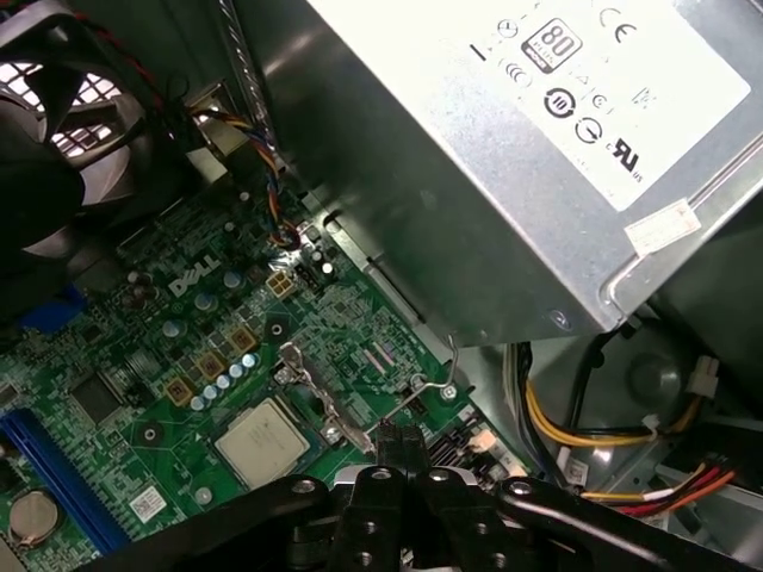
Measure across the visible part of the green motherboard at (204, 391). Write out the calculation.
Physical span ≈ 15.9 cm
Edges: (95, 492), (349, 259)
Span in pixels = √((349 - 95)² + (492 - 259)²) = 345 px
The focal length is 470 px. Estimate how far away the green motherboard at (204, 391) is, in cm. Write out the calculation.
Distance from the camera = focal length · physical span / span in pixels = 470 · 15.9 / 345 = 21.7 cm
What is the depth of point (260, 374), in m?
0.23
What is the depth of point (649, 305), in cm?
25.2
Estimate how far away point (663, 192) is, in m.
0.10
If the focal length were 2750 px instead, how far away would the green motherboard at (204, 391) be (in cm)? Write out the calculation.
Distance from the camera = focal length · physical span / span in pixels = 2750 · 15.9 / 345 = 126.7 cm
